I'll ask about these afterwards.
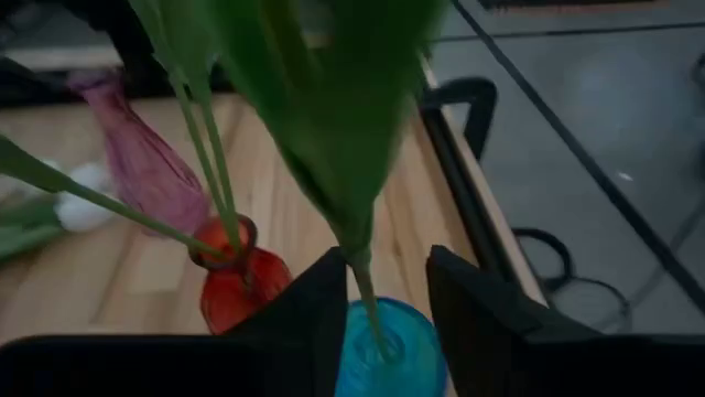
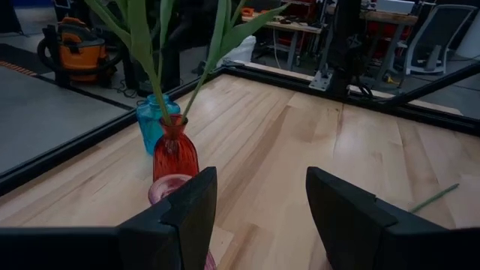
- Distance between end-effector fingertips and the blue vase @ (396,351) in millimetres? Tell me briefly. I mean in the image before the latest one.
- The fingertips are 79 mm from the blue vase @ (396,351).
